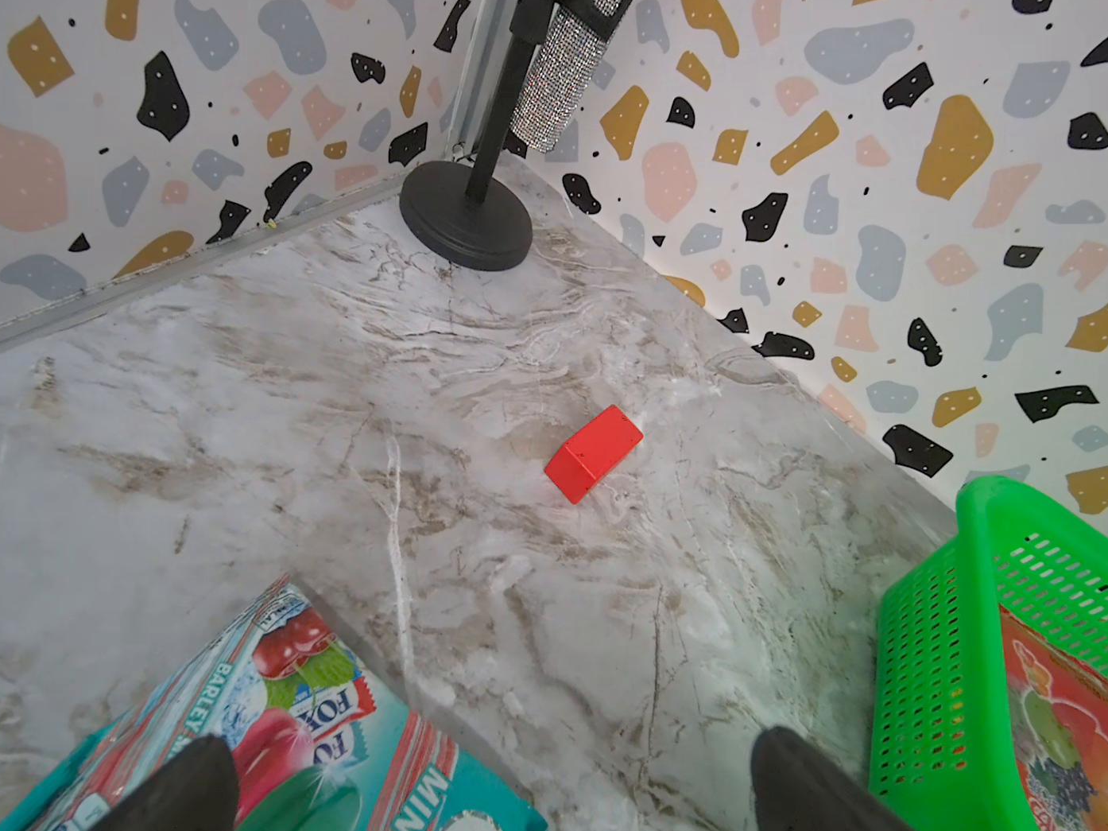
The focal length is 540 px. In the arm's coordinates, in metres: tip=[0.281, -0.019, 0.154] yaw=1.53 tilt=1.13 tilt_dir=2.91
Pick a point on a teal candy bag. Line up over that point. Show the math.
Teal candy bag: at (377, 821)
Going straight down, the gripper lands at: (364, 814)
Offset right in the picture ≈ 0.004 m
Offset up in the picture ≈ -0.002 m
Picture right, in the arm's axes = (cos(yaw), sin(yaw)) = (cos(1.53), sin(1.53)) = (0.041, 0.999)
Picture up, in the arm's axes = (-sin(yaw), cos(yaw)) = (-0.999, 0.041)
Move = offset right × picture right + offset up × picture up = 0.004 × (0.041, 0.999) + (-0.002) × (-0.999, 0.041) = (0.002, 0.004) m
Target = tip + move = (0.281, -0.019) + (0.002, 0.004) = (0.283, -0.015) m
Distance to move = √(0.002² + 0.004²) = 0.004 m
Lined up before moving (within 0.02 m)? 0.004 < 0.02, so yes
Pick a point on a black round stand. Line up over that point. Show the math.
Black round stand: at (472, 231)
Going straight down, the gripper lands at: (364, 814)
Offset right in the picture ≈ 0.033 m
Offset up in the picture ≈ 0.352 m
Picture right, in the arm's axes = (cos(yaw), sin(yaw)) = (cos(1.53), sin(1.53)) = (0.041, 0.999)
Picture up, in the arm's axes = (-sin(yaw), cos(yaw)) = (-0.999, 0.041)
Move = offset right × picture right + offset up × picture up = 0.033 × (0.041, 0.999) + 0.352 × (-0.999, 0.041) = (-0.350, 0.047) m
Target = tip + move = (0.281, -0.019) + (-0.350, 0.047) = (-0.069, 0.028) m
Distance to move = √((-0.350)² + 0.047²) = 0.353 m
Lined up before moving (within 0.02 m)? 0.353 ≥ 0.02, so no
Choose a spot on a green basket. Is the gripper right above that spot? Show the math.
Green basket: at (1028, 560)
Going straight down, the gripper lands at: (364, 814)
Offset right in the picture ≈ 0.387 m
Offset up in the picture ≈ 0.134 m
Picture right, in the arm's axes = (cos(yaw), sin(yaw)) = (cos(1.53), sin(1.53)) = (0.041, 0.999)
Picture up, in the arm's axes = (-sin(yaw), cos(yaw)) = (-0.999, 0.041)
Move = offset right × picture right + offset up × picture up = 0.387 × (0.041, 0.999) + 0.134 × (-0.999, 0.041) = (-0.118, 0.392) m
Target = tip + move = (0.281, -0.019) + (-0.118, 0.392) = (0.163, 0.373) m
Distance to move = √((-0.118)² + 0.392²) = 0.409 m
Lined up (within 0.02 m)? 0.409 ≥ 0.02, so no
